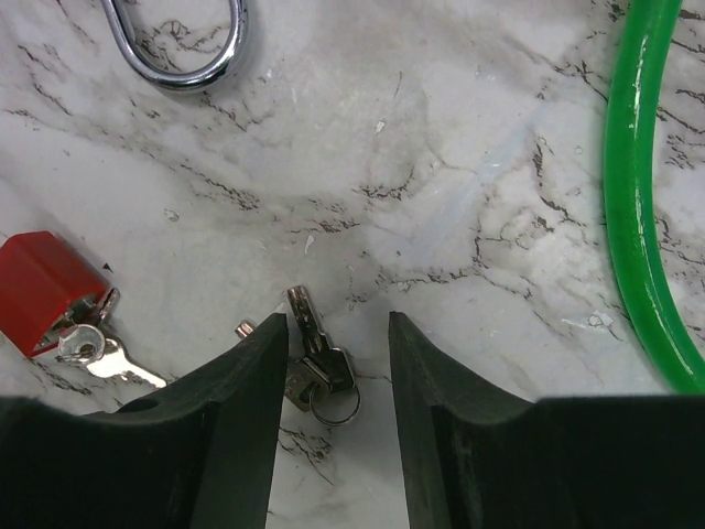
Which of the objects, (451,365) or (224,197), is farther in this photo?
(224,197)

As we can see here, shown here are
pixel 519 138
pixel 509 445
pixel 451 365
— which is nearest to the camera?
pixel 509 445

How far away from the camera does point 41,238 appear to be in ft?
0.493

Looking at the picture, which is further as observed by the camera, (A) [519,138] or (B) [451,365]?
(A) [519,138]

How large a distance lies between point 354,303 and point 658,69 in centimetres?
11.7

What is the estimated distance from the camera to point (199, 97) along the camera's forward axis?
0.149 meters

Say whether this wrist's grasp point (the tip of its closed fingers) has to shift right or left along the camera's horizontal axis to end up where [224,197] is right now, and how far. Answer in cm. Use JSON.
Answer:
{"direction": "left", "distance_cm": 4.0}

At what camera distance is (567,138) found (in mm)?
139

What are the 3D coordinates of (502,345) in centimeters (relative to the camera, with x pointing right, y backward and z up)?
(5.1, -15.0, -2.7)

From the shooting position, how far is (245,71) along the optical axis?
0.146 metres

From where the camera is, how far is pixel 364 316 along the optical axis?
0.504ft

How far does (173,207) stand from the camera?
0.155 metres

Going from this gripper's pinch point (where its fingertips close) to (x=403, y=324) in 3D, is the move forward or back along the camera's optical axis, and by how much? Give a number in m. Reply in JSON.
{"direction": "back", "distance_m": 0.021}

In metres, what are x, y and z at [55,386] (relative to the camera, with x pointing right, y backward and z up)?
(-0.119, -0.170, -0.048)

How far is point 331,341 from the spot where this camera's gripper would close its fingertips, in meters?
0.010

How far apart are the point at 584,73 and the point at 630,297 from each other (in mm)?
73

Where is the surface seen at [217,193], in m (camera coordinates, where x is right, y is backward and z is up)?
(-0.049, -0.153, 0.026)

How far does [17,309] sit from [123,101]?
0.264 ft

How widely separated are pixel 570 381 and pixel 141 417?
0.450 feet

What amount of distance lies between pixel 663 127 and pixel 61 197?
0.210 m

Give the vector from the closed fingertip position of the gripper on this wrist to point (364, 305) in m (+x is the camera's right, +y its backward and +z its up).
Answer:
(0.009, -0.004, 0.006)

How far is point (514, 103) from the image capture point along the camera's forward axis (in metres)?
0.139

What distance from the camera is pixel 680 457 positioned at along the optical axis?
0.105ft

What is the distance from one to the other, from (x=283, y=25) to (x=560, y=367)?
14.9cm

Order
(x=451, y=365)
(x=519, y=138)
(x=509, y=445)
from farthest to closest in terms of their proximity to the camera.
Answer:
1. (x=519, y=138)
2. (x=451, y=365)
3. (x=509, y=445)

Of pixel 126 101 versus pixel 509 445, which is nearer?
pixel 509 445

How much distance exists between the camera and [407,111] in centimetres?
14.3
